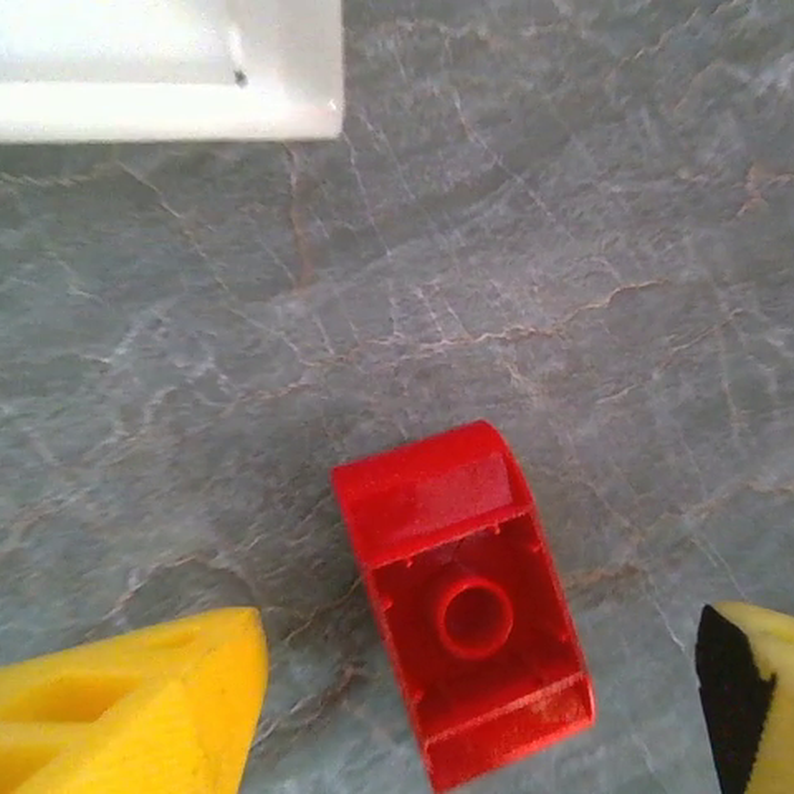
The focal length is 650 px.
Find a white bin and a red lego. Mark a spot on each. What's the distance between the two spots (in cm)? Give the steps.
White bin: pixel (143, 66), depth ≈ 9.5 cm
Red lego: pixel (467, 622), depth ≈ 11.3 cm
Offset across the image ≈ 10.0 cm
Depth offset = 11.3 − 9.5 = 1.8 cm
Distance = √(offset across the image² + depth offset²) = √(10.0² + 1.8²) = 10.2 cm
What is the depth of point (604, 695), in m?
0.137
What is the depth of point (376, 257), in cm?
13.5
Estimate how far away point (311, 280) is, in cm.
13.2
